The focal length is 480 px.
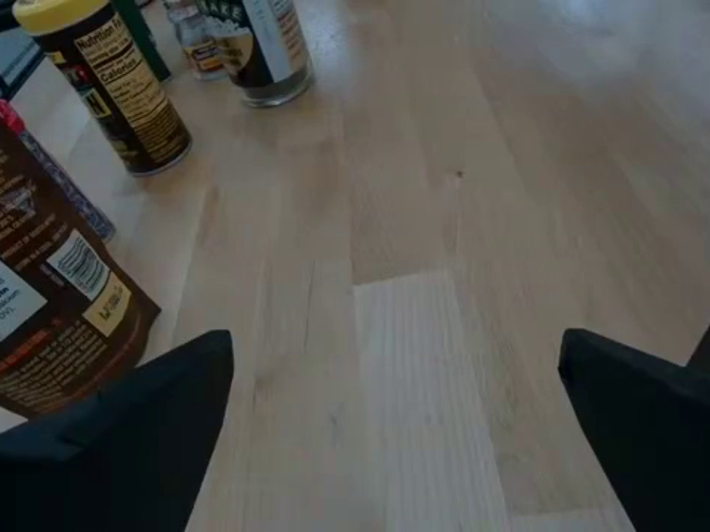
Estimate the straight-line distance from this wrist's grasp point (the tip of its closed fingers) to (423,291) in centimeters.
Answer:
10.0

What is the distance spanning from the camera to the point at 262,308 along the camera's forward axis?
221 millimetres

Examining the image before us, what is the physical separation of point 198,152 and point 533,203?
8.51 inches

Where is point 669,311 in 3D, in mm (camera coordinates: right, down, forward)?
(116, 17, 176)

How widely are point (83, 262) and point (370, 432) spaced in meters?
0.128

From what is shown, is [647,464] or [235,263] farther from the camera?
[235,263]

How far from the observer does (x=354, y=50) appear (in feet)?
1.195

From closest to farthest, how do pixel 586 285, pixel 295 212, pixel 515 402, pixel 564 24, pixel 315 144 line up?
pixel 515 402 → pixel 586 285 → pixel 295 212 → pixel 315 144 → pixel 564 24

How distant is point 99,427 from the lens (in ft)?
0.202

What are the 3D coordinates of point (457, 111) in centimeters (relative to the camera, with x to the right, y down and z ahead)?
(6.1, -9.2, 28.5)

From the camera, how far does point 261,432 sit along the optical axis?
181 mm

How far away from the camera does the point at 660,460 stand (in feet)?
0.253

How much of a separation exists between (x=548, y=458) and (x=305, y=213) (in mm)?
163

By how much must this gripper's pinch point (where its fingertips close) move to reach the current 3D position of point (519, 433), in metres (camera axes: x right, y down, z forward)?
(0.045, 0.037, 0.051)

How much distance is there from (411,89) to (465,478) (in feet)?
0.792

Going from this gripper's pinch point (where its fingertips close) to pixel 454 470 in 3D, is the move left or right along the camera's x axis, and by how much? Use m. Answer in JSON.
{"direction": "right", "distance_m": 0.023}

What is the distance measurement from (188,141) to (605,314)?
27.4 centimetres

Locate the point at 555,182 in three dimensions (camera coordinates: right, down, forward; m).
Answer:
(0.096, -0.040, 0.230)

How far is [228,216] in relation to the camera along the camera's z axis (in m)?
0.270

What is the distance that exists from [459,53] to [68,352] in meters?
0.292

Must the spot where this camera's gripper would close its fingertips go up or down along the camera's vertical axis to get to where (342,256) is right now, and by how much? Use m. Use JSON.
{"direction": "up", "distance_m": 0.023}

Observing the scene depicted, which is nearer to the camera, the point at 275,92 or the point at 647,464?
the point at 647,464

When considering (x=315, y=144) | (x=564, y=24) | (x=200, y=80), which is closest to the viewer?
(x=315, y=144)

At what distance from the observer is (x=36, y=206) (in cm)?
16.8

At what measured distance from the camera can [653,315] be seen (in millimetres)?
177

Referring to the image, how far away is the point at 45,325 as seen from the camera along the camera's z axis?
0.588ft

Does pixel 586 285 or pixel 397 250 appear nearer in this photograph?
pixel 586 285
